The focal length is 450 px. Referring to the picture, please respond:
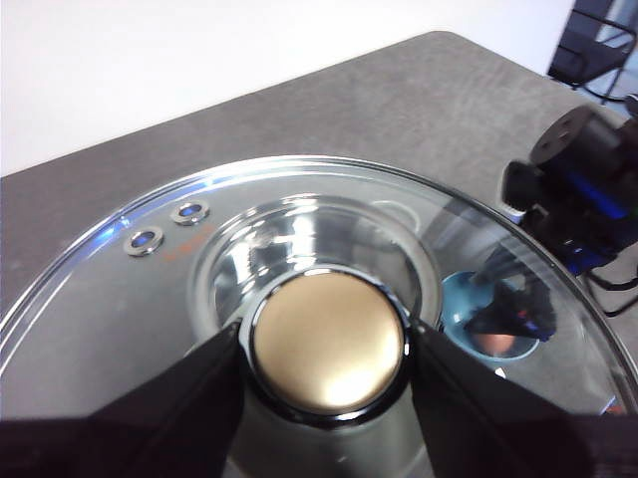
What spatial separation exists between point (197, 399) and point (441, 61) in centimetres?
109.0

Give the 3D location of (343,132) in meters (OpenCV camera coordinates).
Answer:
(0.032, -0.200, 0.846)

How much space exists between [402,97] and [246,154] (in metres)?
0.357

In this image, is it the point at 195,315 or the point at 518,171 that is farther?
the point at 518,171

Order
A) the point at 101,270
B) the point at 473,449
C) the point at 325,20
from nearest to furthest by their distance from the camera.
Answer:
the point at 473,449, the point at 101,270, the point at 325,20

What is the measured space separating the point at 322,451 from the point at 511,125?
2.864ft

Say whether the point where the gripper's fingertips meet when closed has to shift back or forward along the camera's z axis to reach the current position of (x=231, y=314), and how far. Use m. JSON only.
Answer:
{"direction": "forward", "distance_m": 0.049}

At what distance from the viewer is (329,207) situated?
20.5 centimetres

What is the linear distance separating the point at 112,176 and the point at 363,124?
45.3 centimetres

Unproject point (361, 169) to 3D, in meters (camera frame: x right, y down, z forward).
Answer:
(0.018, -0.035, 0.227)

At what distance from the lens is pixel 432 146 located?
0.819 meters

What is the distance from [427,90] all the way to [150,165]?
574 millimetres

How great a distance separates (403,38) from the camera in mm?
1082

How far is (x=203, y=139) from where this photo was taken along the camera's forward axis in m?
0.824

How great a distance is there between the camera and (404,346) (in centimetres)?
10.7

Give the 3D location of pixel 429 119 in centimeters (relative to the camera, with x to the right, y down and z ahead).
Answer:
(20.0, -23.5, 88.1)

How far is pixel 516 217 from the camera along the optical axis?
39.3 cm

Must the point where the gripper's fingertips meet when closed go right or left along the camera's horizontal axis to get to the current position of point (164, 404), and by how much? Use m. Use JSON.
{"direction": "left", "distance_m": 0.029}

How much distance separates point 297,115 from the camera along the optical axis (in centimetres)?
88.4

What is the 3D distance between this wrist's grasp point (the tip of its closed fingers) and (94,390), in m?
0.085

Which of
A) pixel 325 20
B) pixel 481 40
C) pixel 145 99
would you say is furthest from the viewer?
pixel 481 40

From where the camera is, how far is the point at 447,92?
0.950 meters

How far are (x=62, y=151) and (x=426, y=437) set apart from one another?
0.816 metres

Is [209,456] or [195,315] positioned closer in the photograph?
[209,456]

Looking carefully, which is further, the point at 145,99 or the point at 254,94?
the point at 254,94

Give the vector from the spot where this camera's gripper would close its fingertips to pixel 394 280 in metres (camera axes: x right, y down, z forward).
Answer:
(0.030, -0.009, 0.067)

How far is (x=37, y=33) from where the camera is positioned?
62.3cm
